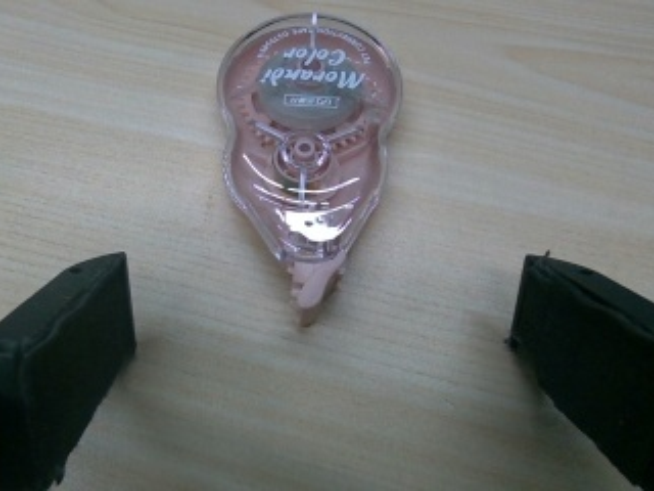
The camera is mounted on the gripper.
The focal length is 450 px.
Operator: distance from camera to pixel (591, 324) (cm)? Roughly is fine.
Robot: The camera is 7 centimetres from pixel (591, 324).
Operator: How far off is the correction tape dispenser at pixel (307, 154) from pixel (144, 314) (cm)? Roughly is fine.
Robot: Straight line: 5 centimetres.
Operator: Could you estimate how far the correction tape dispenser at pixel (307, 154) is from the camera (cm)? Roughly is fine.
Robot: Maybe 11 centimetres.
